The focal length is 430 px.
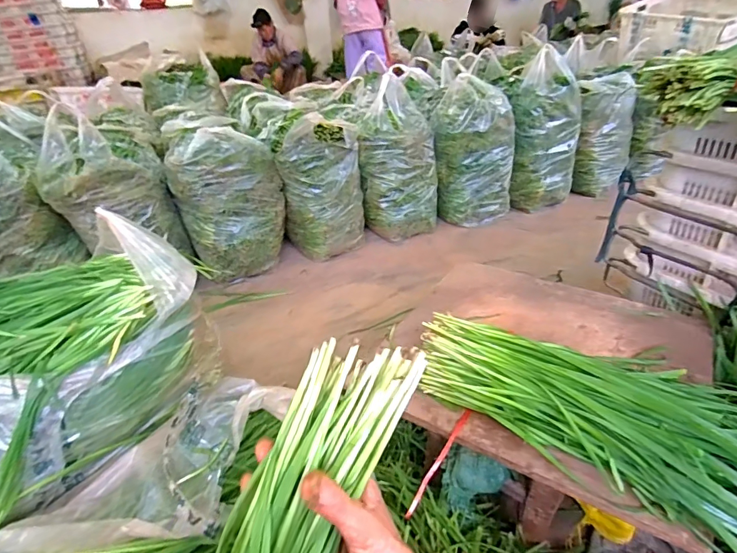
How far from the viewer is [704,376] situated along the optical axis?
0.606 metres

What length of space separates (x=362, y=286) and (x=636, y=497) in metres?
1.060

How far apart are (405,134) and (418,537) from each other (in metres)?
1.319

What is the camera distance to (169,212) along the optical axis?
1415 mm

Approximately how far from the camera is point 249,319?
4.334ft

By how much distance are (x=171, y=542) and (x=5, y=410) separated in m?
0.275

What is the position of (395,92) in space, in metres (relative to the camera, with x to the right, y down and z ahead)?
(0.098, -0.671, 1.580)

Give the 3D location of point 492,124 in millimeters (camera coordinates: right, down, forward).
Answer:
(471, -580, 1648)

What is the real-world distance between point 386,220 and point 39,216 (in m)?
1.128

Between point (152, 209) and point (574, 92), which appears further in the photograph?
point (574, 92)

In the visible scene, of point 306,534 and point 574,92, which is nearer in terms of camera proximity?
point 306,534

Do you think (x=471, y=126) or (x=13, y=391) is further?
(x=471, y=126)

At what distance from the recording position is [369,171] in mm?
1626

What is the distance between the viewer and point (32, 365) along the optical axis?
574 mm

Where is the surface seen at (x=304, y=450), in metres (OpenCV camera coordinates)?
(-0.043, 0.117, 0.291)

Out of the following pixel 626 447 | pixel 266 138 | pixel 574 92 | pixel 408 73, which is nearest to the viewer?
pixel 626 447

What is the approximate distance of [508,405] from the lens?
0.524m

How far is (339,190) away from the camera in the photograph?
1.541 meters

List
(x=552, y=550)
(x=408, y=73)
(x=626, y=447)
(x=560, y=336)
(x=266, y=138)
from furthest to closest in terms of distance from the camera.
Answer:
(x=408, y=73)
(x=266, y=138)
(x=552, y=550)
(x=560, y=336)
(x=626, y=447)

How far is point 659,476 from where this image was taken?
0.435 m

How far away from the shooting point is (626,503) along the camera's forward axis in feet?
1.460

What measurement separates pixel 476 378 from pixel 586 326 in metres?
0.258

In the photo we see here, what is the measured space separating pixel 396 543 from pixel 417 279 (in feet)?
3.992
